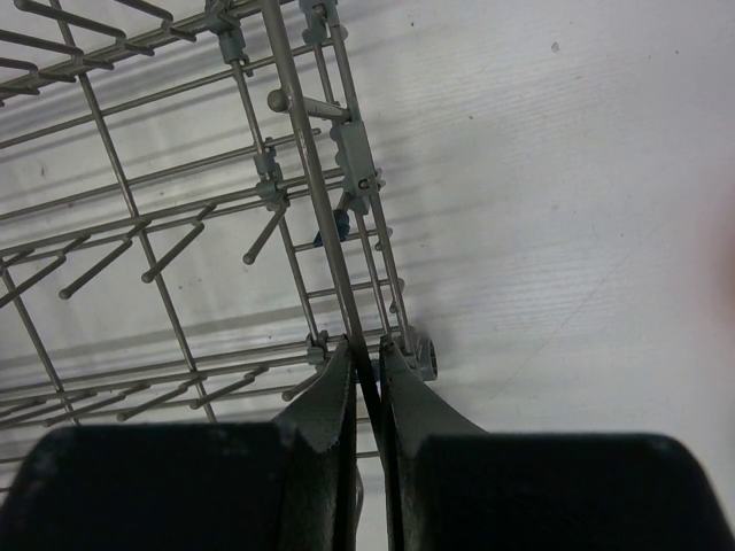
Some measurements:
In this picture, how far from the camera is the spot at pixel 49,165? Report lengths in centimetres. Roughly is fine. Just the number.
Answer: 29
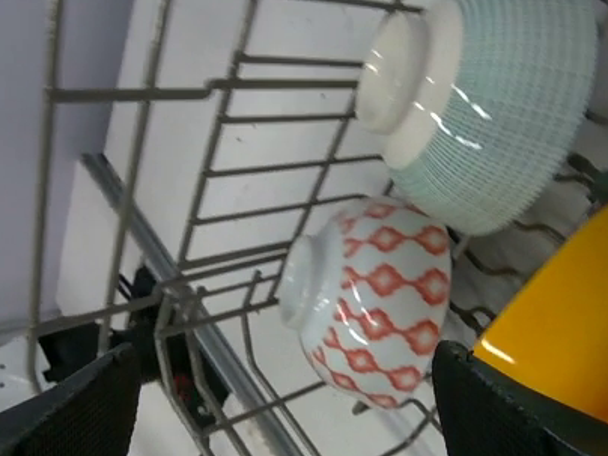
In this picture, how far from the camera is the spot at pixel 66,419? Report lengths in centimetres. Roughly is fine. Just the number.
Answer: 10
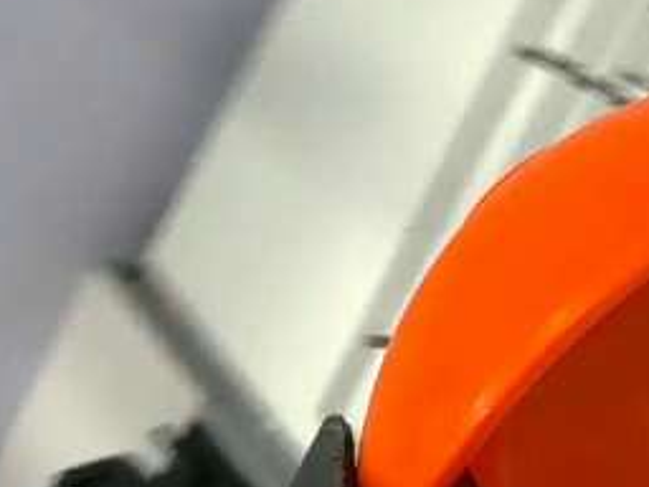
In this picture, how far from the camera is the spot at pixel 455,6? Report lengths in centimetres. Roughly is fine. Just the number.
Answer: 68
